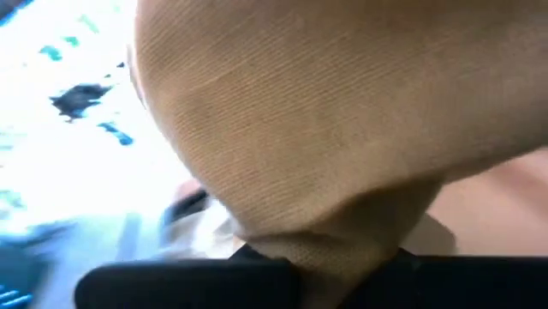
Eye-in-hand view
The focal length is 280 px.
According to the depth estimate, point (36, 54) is 299 cm from the camera.
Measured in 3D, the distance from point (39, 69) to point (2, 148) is 99 cm.
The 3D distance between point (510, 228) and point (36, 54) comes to 412 cm.
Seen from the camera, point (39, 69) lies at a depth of 305 cm.
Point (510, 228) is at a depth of 31 cm.
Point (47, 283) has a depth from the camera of 265 cm.
